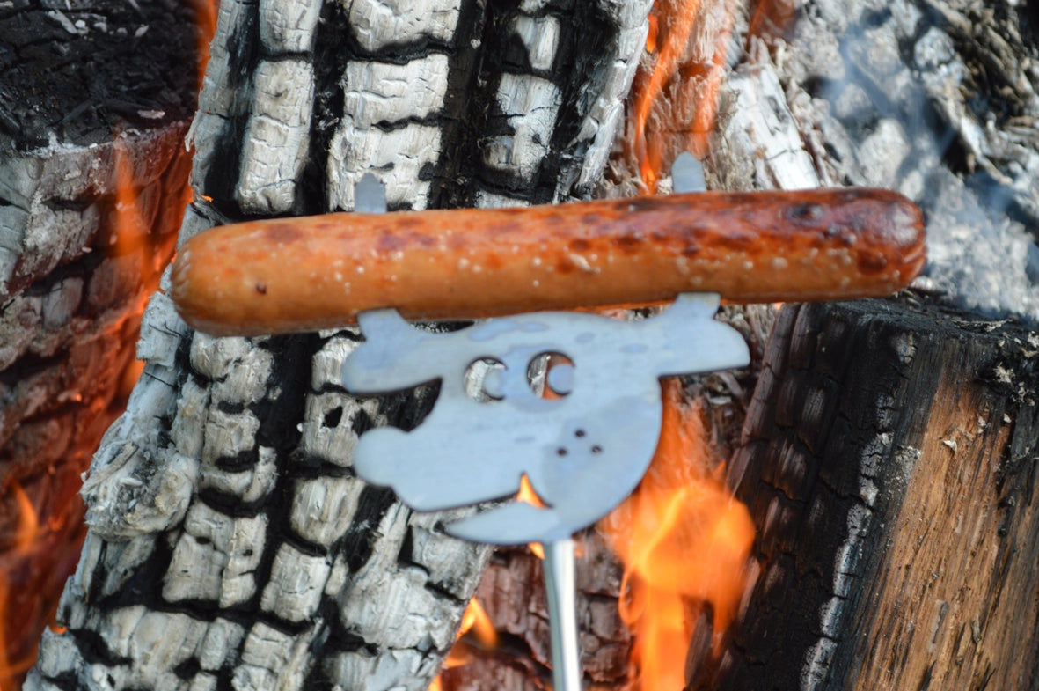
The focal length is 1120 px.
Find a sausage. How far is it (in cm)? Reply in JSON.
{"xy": [545, 255], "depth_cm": 22.8}
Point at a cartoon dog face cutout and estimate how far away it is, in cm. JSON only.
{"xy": [523, 419], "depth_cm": 22.2}
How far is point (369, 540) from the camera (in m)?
0.317
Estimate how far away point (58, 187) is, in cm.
34.0
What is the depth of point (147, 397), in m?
0.317
